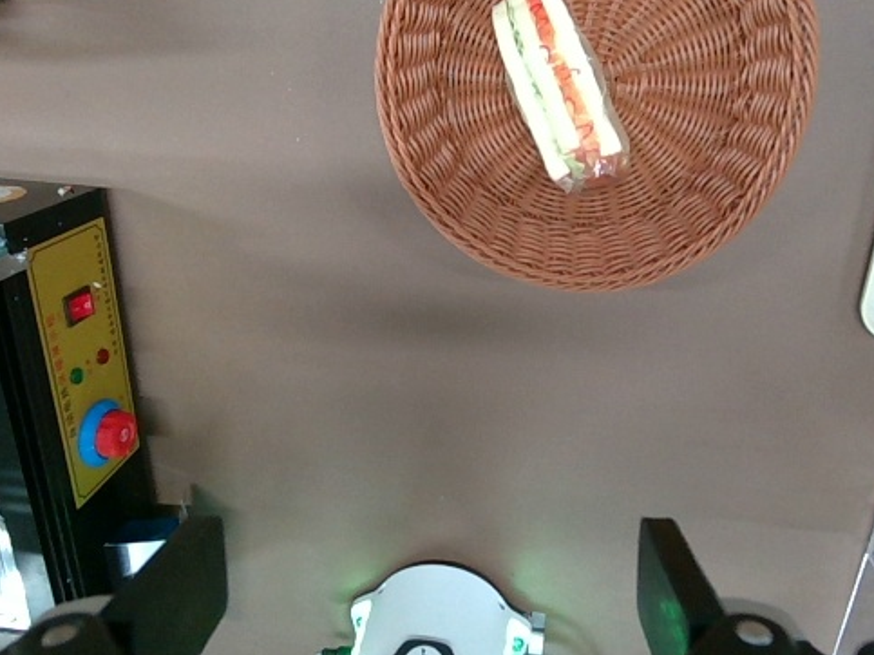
lateral and vertical gripper move to the round reddish-brown wicker basket at (703, 76) (cm; positive means right and up) = [+16.6, +15.5]
offset to the sandwich at (558, 80), gripper frame (cm; use signs: + is right and up and forward) = [+5.6, +14.3, +29.9]
